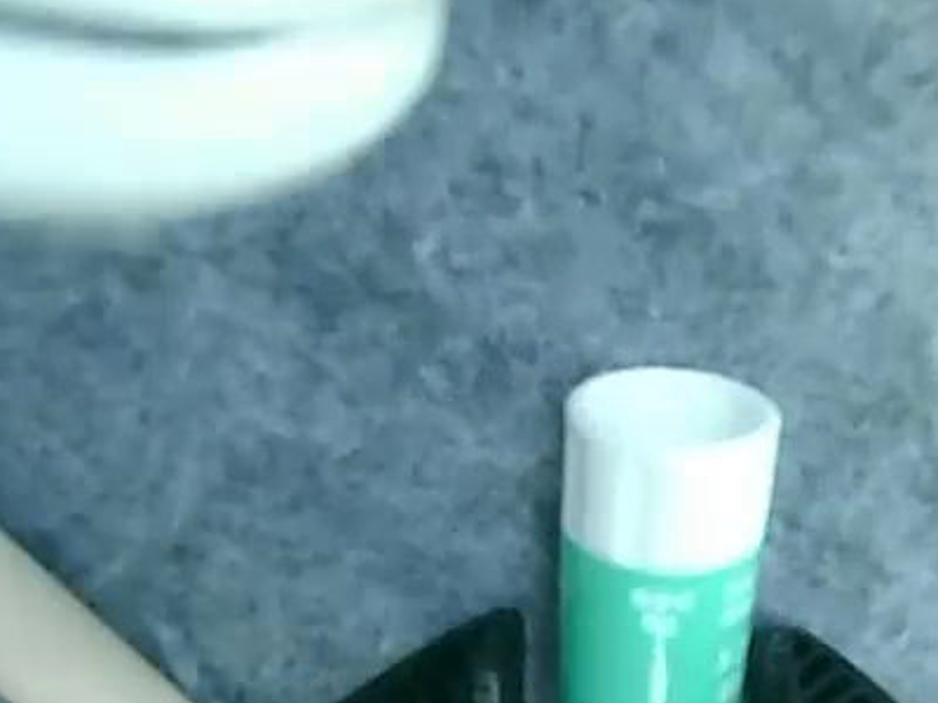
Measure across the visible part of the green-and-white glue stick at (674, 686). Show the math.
Physical size ≈ 1.9 cm
Opposite edges: (561, 682), (741, 689)
Size in the image = √((741 - 561)² + (689 - 682)²) = 180 px
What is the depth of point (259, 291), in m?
0.10
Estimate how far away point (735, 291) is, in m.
0.10
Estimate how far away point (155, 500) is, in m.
0.11
